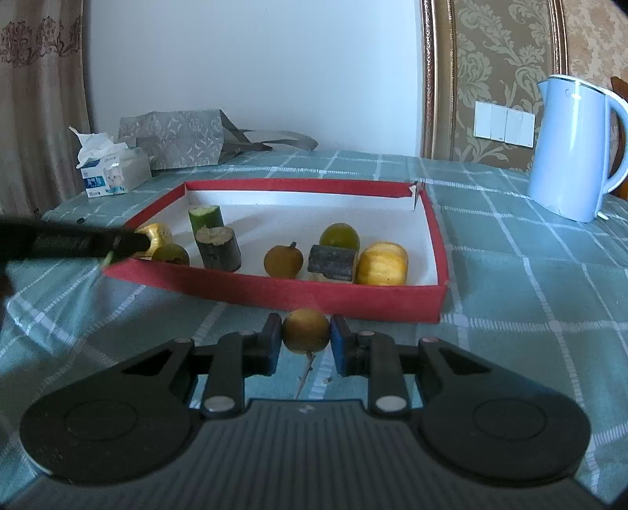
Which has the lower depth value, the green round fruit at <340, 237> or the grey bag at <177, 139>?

the green round fruit

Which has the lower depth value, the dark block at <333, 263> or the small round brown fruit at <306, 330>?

the small round brown fruit

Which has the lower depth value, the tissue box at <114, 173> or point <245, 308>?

point <245, 308>

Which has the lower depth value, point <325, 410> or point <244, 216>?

point <325, 410>

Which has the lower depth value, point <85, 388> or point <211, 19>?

point <85, 388>

